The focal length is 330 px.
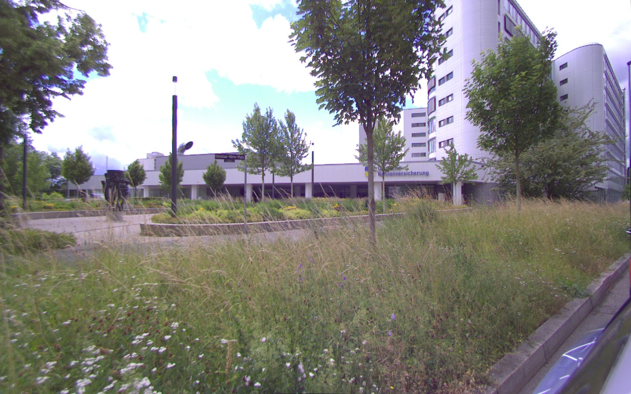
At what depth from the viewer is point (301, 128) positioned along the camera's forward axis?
22848 mm

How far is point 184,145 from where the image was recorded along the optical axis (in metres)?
65.3

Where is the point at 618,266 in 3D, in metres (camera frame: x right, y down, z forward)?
(5.93, 1.36, 6.31)

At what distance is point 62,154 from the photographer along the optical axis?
99.9 feet

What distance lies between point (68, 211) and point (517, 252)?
95.1 ft

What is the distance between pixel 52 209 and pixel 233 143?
51.7 ft

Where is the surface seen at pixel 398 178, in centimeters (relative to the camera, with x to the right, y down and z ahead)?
(1127, -184, 4200)

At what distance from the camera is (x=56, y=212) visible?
23.9m

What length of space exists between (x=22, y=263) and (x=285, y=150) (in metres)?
15.7

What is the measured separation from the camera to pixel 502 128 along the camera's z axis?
1124 centimetres

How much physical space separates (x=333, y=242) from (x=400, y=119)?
269cm

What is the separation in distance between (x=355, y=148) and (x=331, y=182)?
26.4 meters

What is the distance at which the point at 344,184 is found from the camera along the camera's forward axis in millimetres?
54705

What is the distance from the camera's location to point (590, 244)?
690 centimetres

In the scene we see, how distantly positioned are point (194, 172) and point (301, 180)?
18.1 metres

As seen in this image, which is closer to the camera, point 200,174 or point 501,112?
point 501,112

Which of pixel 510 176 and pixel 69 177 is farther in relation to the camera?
pixel 69 177

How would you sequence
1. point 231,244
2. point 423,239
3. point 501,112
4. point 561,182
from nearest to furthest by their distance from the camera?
point 231,244
point 423,239
point 501,112
point 561,182

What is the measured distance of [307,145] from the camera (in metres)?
23.1

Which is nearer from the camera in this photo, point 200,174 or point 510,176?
point 510,176

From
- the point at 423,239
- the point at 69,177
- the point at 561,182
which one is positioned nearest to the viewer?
the point at 423,239

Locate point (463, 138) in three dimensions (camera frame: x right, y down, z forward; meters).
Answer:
(21.87, -7.63, 46.81)

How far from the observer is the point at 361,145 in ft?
70.9
